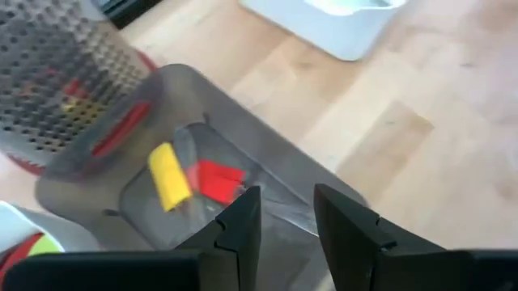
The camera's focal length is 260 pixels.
1. Teleop check — nudging the hand 0.062 metres forward, would it still be short of the grey bin seen at (267, 175)?
yes
2. sideways offset the grey bin seen at (267, 175) vs gripper
Give it in m.
left 0.005
